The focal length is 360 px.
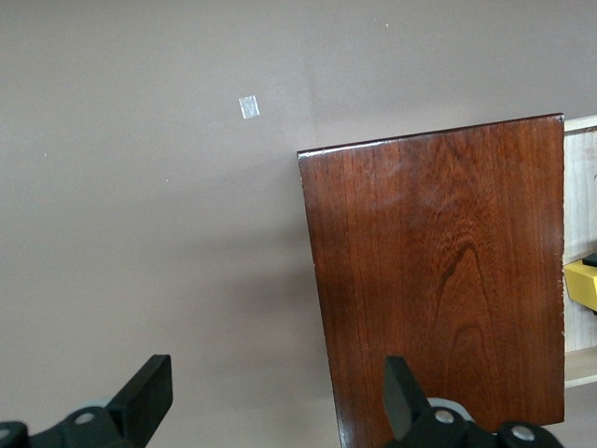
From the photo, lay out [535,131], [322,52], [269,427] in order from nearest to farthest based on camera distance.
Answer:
[535,131] → [322,52] → [269,427]

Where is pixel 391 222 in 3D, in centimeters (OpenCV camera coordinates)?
(8.8, -0.5, 35.4)

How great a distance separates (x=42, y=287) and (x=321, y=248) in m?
0.49

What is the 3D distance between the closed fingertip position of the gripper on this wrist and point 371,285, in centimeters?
21.8

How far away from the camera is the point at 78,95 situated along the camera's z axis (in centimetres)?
52.0

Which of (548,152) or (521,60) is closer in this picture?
(548,152)

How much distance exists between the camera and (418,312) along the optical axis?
37.4cm

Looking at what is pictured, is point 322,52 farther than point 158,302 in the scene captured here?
No

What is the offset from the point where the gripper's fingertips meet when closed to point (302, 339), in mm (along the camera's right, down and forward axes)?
(12, 124, 440)

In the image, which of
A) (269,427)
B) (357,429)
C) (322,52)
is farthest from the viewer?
(269,427)

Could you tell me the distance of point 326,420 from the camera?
63.7 cm

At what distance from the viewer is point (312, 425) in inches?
25.11

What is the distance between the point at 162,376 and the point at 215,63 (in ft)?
1.58

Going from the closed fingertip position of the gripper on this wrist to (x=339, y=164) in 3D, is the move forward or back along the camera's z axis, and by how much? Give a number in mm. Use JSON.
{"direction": "forward", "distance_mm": 177}

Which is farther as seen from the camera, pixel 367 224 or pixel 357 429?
pixel 357 429

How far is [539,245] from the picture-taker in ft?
1.19

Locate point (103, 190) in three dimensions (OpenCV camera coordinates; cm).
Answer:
(-30.2, -5.7, 54.8)

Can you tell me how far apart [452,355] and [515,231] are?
0.473ft

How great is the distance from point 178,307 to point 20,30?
45.6 cm

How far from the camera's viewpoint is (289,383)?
0.62 metres

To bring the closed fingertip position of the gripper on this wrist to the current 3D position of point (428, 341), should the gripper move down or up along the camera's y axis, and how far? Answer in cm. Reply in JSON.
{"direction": "down", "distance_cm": 5.7}

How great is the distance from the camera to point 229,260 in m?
0.57

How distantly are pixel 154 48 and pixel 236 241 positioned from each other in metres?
0.30

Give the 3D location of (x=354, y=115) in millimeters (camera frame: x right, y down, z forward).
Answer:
(79, -167, 534)

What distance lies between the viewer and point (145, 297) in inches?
22.98

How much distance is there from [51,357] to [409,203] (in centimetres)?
62.8

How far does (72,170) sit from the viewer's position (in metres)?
0.54
